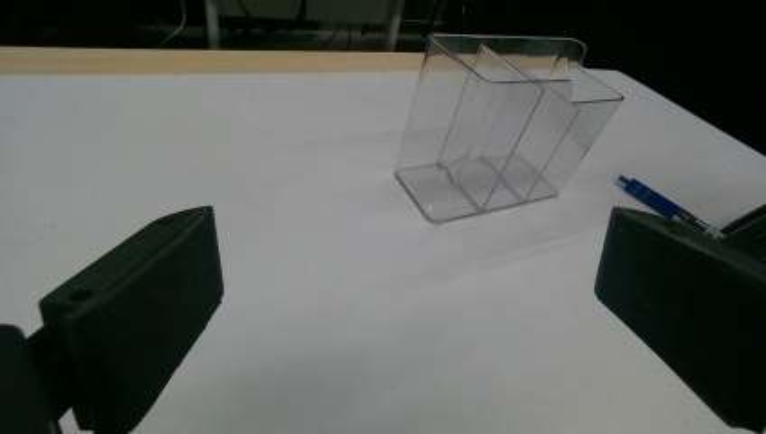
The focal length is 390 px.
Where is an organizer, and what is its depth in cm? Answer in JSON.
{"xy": [512, 111], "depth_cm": 21.2}
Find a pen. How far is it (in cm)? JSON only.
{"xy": [654, 201], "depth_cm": 32.5}
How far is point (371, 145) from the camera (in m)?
0.32
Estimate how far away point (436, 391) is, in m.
0.18
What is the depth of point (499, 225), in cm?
27.6
